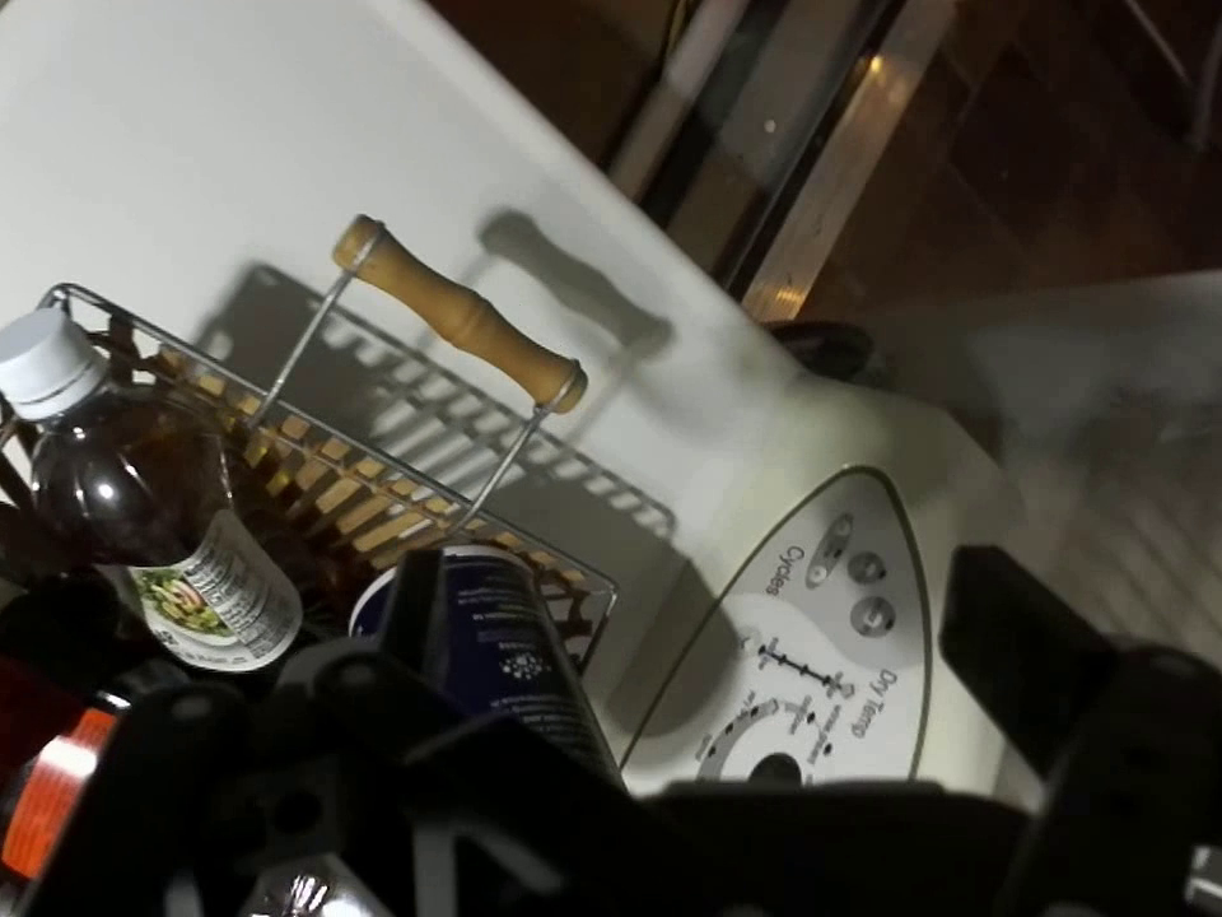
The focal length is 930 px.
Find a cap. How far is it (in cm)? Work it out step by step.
Location: (41, 361)
Edge pixels: (11, 322), (75, 403)
Apparent span = sqrt((75 - 11)**2 + (403 - 322)**2) = 103 px
Actual span ~ 3.4 cm
Distance = focal length * actual span / apparent span = 930 * 3.4 / 103 = 30.7 cm
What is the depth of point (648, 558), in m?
0.546
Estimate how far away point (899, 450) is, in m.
0.520
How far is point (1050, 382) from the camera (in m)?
0.848
